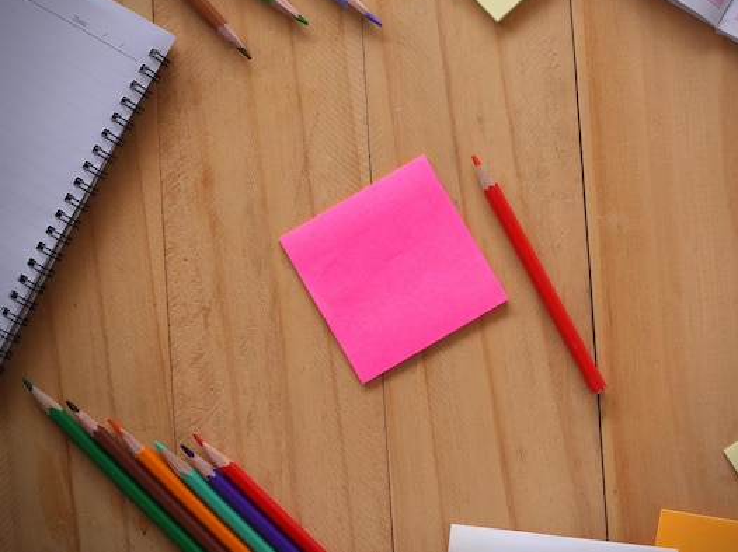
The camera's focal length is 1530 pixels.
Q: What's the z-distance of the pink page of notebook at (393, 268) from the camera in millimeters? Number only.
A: 702
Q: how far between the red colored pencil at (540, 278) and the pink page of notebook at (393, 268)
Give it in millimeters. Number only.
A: 68
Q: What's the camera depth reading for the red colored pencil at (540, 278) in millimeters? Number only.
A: 694
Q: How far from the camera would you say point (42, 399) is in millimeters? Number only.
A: 695
